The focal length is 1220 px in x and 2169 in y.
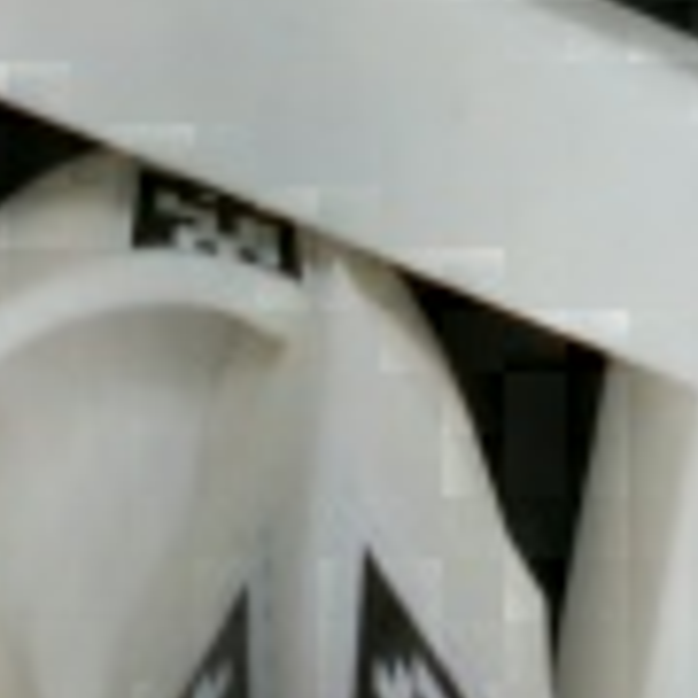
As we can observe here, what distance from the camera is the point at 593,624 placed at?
167 mm

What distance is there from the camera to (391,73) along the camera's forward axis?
0.134 meters

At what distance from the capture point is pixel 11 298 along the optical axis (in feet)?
0.440

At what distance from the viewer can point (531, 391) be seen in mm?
173

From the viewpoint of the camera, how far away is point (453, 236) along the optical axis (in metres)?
0.138

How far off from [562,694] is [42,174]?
3.22 inches

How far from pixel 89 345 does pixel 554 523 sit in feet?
0.221

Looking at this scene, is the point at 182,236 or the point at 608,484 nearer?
the point at 182,236

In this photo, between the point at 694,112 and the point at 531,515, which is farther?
the point at 531,515

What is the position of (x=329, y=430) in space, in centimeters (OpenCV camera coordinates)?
(-0.2, 0.4, 12.0)

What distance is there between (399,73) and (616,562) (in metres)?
0.053

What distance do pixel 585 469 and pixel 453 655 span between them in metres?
0.057

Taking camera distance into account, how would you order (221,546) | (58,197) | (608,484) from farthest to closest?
(608,484) → (58,197) → (221,546)

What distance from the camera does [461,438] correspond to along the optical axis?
14.7 centimetres

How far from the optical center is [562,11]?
0.454 feet

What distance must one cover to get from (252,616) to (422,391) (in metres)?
0.035

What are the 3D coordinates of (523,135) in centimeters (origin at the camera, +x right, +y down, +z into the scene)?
(2.0, -1.4, 13.7)

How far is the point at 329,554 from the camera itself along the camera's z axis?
11.2cm

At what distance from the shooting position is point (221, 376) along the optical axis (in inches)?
6.16

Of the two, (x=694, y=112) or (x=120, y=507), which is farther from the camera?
(x=120, y=507)

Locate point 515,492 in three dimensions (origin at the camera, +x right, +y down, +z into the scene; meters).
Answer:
(0.024, 0.012, 0.176)

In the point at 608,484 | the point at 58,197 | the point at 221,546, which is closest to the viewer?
the point at 221,546
